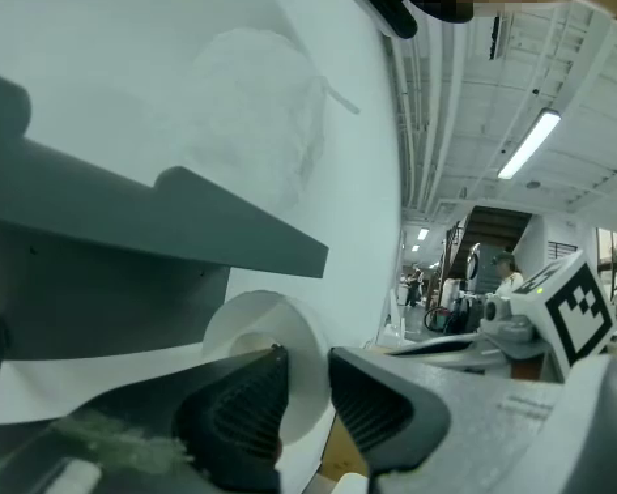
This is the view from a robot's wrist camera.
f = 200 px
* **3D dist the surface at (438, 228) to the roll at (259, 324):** 4.810 m
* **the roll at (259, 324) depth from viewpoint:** 0.106 m
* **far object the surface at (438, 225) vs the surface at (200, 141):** The surface at (438, 225)
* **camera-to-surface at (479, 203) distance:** 2.753 m
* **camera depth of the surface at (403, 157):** 2.087 m
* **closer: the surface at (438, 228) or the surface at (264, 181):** The surface at (264, 181)
